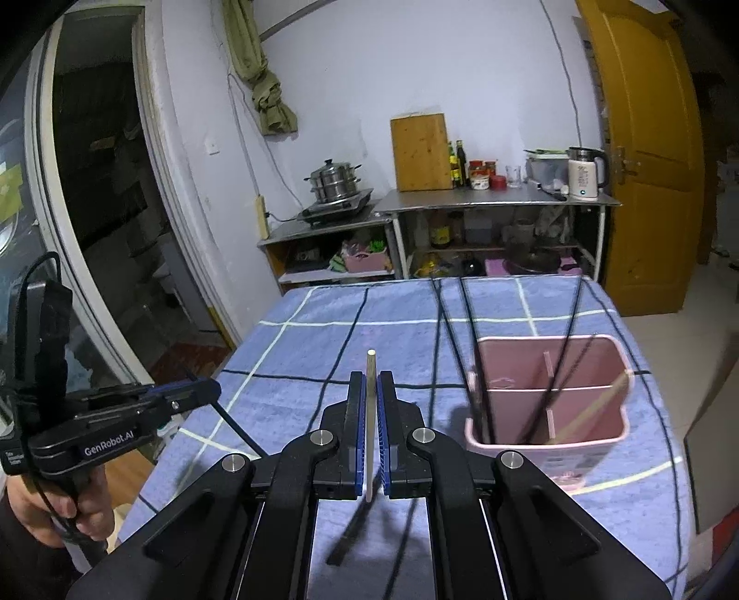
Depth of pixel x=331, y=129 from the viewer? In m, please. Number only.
1.447

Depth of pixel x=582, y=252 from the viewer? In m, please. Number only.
1.200

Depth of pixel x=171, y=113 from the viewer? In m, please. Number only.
0.804

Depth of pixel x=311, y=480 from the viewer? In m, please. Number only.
0.062

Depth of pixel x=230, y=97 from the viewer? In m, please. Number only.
1.088

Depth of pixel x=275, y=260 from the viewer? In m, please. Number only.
1.531

